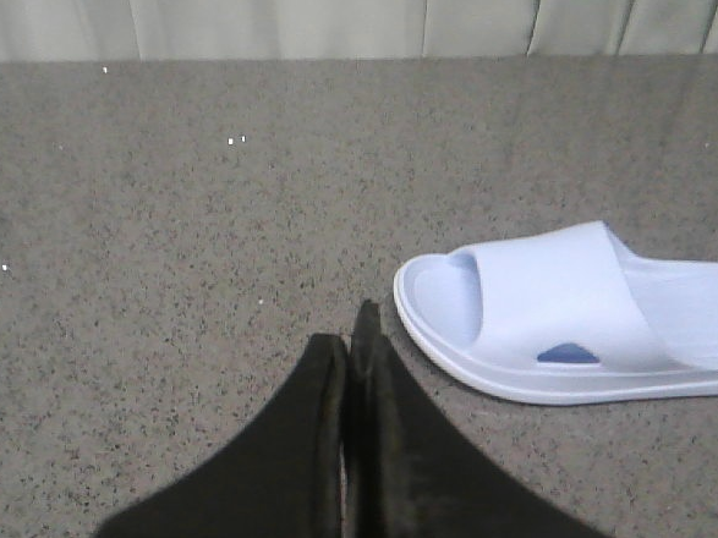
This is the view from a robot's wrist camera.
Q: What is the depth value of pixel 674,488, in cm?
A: Close to 29.1 cm.
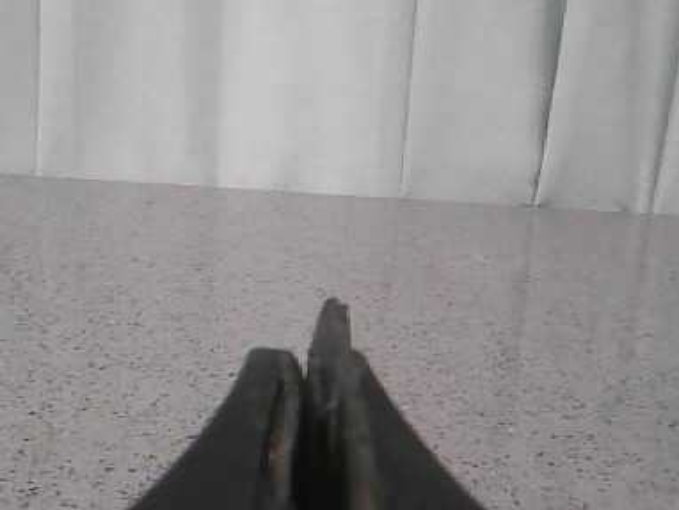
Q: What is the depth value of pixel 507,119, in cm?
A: Close to 74.7 cm.
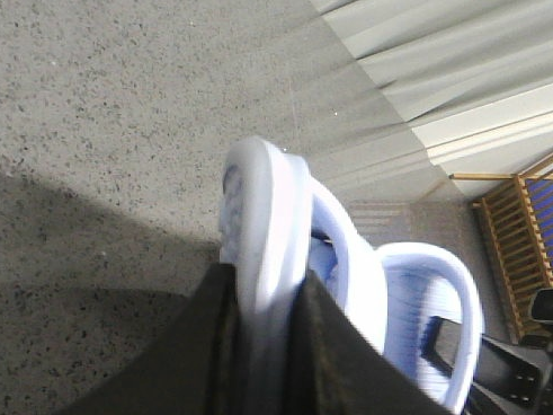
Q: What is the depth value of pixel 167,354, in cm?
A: Close to 8.2 cm.
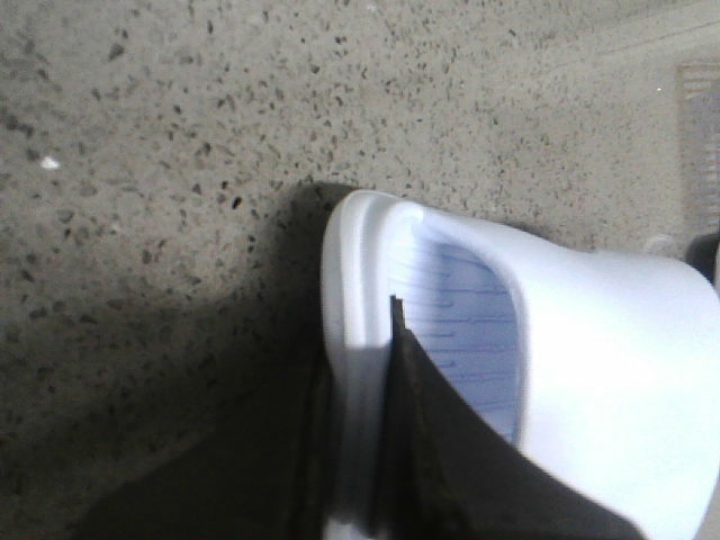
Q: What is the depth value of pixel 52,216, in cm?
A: Close to 9.3 cm.
